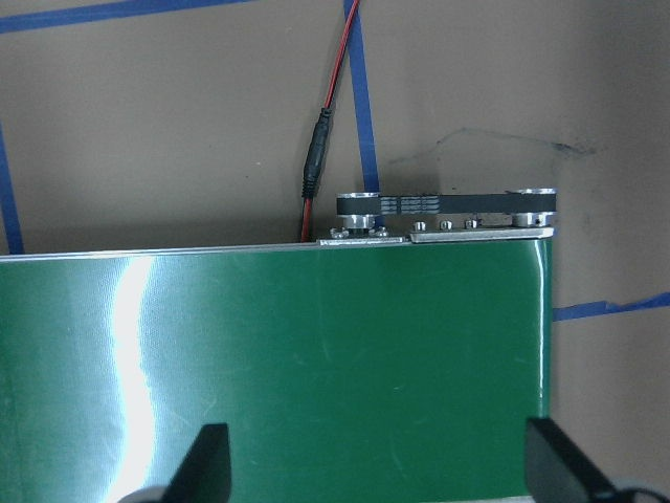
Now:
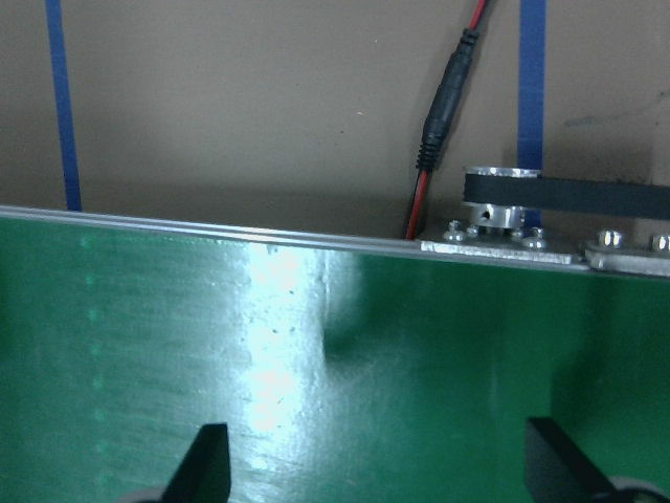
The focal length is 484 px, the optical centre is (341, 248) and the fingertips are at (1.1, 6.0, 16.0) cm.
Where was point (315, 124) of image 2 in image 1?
[225, 172]
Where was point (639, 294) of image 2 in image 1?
[438, 254]
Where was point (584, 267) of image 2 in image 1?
[409, 242]
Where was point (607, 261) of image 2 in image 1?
[420, 237]
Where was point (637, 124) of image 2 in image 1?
[428, 160]
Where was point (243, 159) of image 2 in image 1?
[169, 201]
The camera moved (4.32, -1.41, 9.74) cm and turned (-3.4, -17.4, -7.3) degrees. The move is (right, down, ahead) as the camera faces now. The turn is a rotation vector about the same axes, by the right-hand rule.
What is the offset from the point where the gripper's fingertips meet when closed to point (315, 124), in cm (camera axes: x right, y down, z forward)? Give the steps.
Same point in image 1: (225, 172)
Lens distortion: small
With the camera's turn undone = (225, 172) rotated by (3.4, 17.4, 7.3) degrees = (386, 139)
Parallax in x = 386 - 315 = 71 px
Pixels from centre = 386 - 341 = 45 px
Depth = (focal length * move right - pixels from centre * move ahead) / parallax = (484 * 4.32 - 45 * 9.74) / 71 = (2090.88 - 438.3) / 71 = 1652.58 / 71 = 23.3 cm
Right of the camera = (x - centre x) * depth / focal length = (315 - 341) * 23.3 / 484 = -1.3 cm
Down from the camera = (y - centre y) * depth / focal length = (124 - 248) * 23.3 / 484 = -6.0 cm
Offset = (right, down, depth) - fingertips = (-1.3, -6.0, 23.3) - (1.1, 6.0, 16.0) = (-2.4, -12.0, 7.3) cm
Between the fingers? no
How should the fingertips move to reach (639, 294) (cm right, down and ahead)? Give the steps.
Same point in image 1: (438, 254)
Lens distortion: small
With the camera's turn undone = (438, 254) rotated by (3.4, 17.4, 7.3) degrees = (606, 248)
Parallax in y = 248 - 294 = -46 px
Pixels from centre = 248 - 248 = 0 px
Depth = (focal length * move down - pixels from centre * move ahead) / parallax = (484 * (-1.41) - 0 * 9.74) / (-46) = (-682.44 - 0) / (-46) = -682.44 / (-46) = 14.8 cm
Right of the camera = (x - centre x) * depth / focal length = (639 - 341) * 14.8 / 484 = 9.1 cm
Down from the camera = (y - centre y) * depth / focal length = (294 - 248) * 14.8 / 484 = 1.4 cm
Offset = (right, down, depth) - fingertips = (9.1, 1.4, 14.8) - (1.1, 6.0, 16.0) = (8.0, -4.6, -1.2) cm
Between the fingers? no
